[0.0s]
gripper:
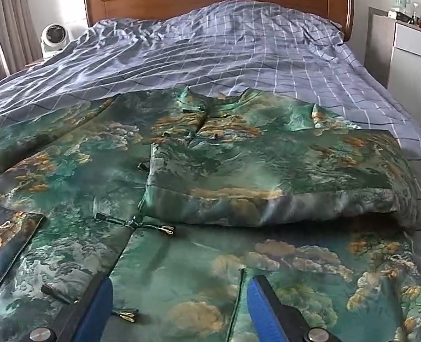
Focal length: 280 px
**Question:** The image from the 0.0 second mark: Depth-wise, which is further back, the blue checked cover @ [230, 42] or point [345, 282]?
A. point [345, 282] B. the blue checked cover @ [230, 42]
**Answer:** B. the blue checked cover @ [230, 42]

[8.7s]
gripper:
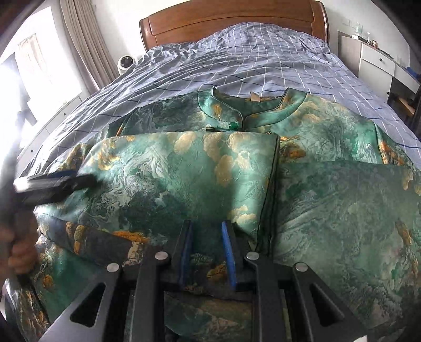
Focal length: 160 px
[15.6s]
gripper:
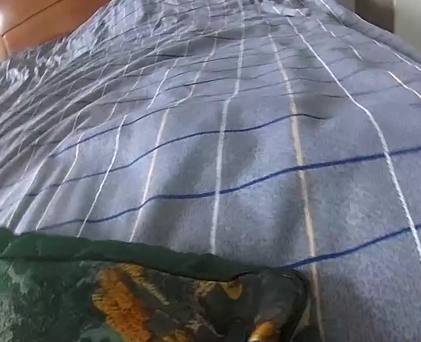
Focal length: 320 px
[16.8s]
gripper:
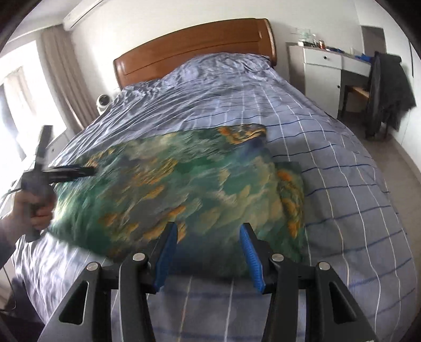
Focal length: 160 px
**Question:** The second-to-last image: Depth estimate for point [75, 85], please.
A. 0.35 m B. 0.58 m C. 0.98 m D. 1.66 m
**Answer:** B. 0.58 m

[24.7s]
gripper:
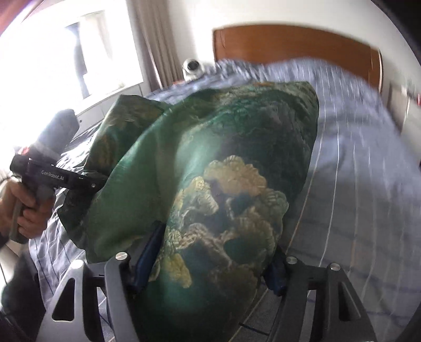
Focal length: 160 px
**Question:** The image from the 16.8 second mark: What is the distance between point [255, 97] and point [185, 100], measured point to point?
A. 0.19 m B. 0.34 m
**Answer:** B. 0.34 m

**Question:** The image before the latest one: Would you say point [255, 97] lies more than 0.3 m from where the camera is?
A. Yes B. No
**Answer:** A. Yes

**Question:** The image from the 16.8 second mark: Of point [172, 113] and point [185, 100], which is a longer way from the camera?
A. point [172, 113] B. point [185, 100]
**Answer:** B. point [185, 100]

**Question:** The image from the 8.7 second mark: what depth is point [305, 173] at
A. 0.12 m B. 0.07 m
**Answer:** A. 0.12 m

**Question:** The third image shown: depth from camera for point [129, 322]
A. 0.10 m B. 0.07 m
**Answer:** A. 0.10 m

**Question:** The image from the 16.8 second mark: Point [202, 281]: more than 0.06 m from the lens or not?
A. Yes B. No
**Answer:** A. Yes

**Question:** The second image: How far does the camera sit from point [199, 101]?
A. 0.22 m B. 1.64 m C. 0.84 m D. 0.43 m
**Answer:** A. 0.22 m

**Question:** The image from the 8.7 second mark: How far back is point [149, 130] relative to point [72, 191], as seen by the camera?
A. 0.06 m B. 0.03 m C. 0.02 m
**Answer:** A. 0.06 m

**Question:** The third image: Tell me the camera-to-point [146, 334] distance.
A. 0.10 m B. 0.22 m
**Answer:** A. 0.10 m

